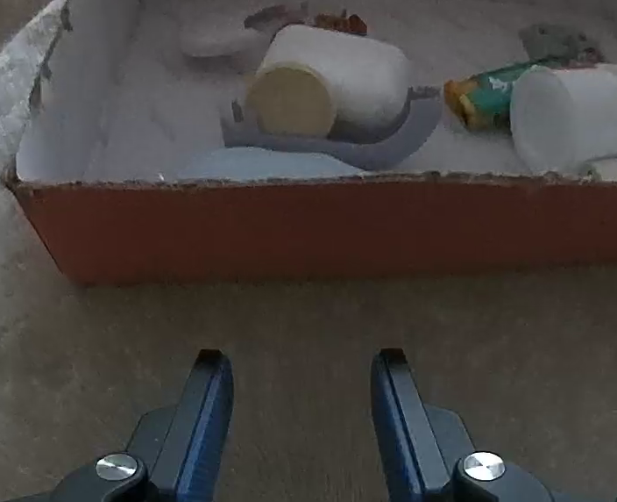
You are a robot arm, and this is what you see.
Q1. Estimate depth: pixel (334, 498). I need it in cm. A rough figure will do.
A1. I'd say 13 centimeters.

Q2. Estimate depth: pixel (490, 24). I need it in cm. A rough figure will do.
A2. I'd say 24 centimeters.

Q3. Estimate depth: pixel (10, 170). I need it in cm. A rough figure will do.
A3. I'd say 12 centimeters.

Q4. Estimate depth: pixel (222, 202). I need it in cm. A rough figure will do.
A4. I'd say 13 centimeters.

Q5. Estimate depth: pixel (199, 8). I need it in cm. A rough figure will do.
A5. I'd say 24 centimeters.

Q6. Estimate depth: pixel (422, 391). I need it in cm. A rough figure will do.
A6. I'd say 15 centimeters.

